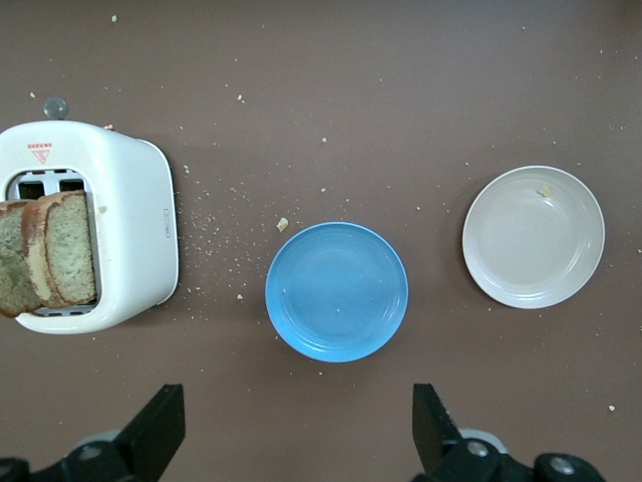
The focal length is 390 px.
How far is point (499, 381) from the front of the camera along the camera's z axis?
1.878 feet

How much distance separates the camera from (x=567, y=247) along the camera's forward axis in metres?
0.542

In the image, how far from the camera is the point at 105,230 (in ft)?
1.294

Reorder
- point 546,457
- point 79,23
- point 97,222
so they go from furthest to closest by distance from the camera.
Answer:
point 79,23, point 97,222, point 546,457

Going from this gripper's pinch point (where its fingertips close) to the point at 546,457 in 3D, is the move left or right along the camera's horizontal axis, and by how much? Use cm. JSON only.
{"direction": "right", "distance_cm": 6.8}

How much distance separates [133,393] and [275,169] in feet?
1.293

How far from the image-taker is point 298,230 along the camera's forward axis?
554 millimetres

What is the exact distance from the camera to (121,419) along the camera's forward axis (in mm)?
581

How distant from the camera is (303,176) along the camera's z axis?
54.7 cm

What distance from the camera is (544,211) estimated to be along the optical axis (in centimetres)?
54.1

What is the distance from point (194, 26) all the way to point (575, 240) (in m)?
0.605

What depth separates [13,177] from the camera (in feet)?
1.278

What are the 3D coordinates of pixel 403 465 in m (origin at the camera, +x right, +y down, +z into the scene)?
(0.121, 0.334, 0.586)

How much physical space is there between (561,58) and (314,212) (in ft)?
1.314

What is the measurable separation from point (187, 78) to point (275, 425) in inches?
20.30

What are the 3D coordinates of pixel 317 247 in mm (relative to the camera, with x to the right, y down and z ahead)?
(-10, 3, 546)

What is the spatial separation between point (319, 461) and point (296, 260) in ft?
1.019

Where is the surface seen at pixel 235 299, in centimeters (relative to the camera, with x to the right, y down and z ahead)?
(-12.9, 7.9, 56.4)

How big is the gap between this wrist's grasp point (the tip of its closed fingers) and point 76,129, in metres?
0.372

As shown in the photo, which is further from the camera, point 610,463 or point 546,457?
point 610,463

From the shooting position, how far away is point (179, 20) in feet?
1.730

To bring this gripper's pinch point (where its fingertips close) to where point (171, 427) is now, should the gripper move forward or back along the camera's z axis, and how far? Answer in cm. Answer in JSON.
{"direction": "back", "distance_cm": 2.7}

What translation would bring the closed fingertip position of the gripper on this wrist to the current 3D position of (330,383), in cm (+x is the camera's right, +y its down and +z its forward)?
(1.9, 14.2, 41.1)

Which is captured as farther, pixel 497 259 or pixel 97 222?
pixel 497 259

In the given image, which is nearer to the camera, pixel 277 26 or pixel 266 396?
pixel 277 26

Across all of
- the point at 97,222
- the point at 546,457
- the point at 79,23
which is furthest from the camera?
the point at 79,23

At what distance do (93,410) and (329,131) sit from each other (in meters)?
0.541
